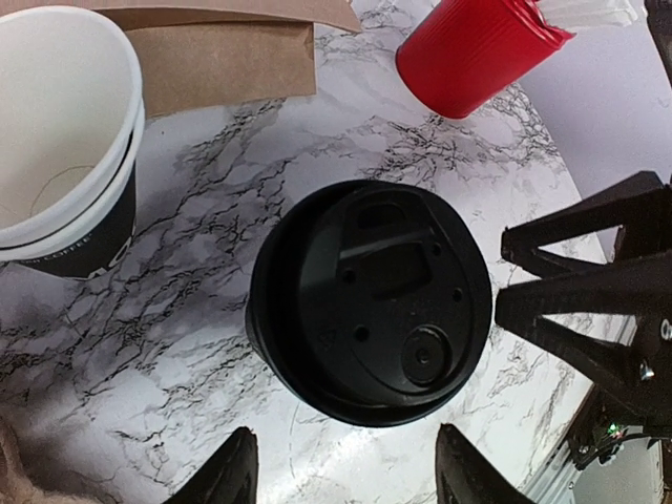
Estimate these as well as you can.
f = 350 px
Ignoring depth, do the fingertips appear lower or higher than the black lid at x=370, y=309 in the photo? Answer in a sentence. The fingertips are lower in the photo.
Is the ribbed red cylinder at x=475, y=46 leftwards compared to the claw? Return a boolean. False
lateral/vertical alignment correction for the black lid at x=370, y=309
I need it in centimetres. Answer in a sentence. Shift it 0.7 centimeters to the right and 3.1 centimeters up.
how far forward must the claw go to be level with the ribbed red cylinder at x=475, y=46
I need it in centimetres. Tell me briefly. 23.9 centimeters ahead.
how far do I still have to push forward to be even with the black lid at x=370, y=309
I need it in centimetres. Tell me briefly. About 2.5 centimeters along the axis.
